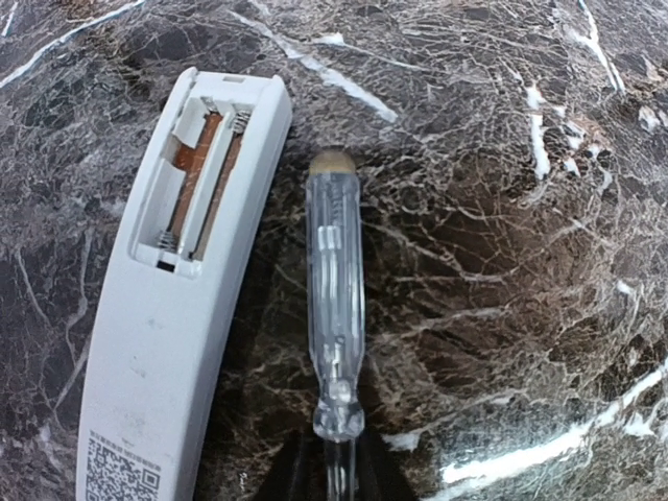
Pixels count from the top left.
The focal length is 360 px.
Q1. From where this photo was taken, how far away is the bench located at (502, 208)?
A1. ~105 mm

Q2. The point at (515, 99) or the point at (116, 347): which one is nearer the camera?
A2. The point at (116, 347)

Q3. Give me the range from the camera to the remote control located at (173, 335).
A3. ~83 mm

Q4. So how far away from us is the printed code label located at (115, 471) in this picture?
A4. ~77 mm

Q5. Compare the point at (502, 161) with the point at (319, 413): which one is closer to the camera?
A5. The point at (319, 413)

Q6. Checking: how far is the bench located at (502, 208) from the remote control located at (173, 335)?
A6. ~103 mm

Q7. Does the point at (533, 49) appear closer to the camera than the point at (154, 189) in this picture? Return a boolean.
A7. False

